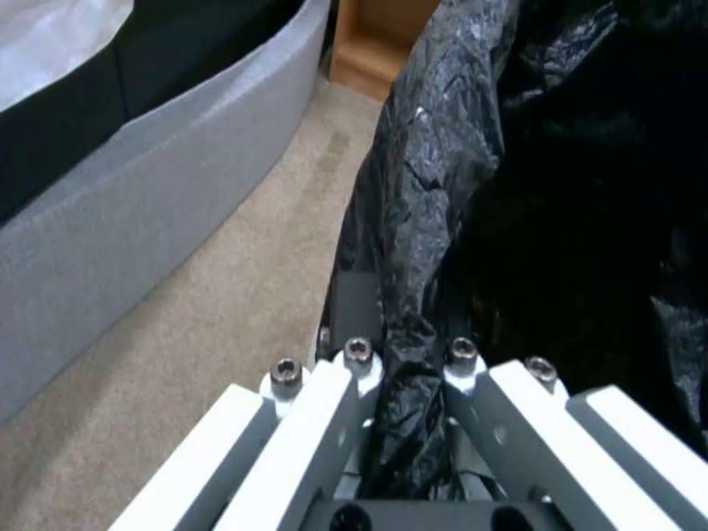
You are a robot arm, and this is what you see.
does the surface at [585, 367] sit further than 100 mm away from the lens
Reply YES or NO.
YES.

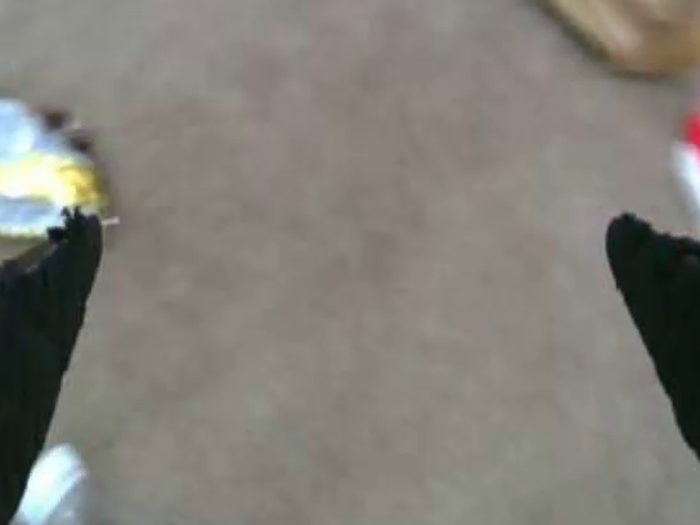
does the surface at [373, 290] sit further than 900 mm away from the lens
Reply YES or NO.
NO.

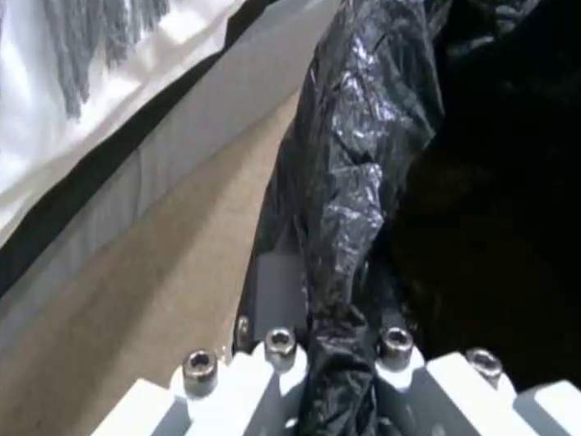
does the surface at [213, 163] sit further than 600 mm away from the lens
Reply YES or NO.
YES.

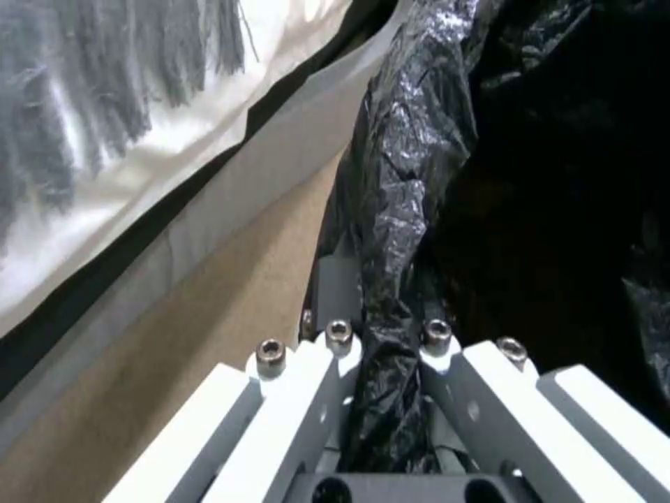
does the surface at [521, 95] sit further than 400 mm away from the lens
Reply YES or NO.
NO.

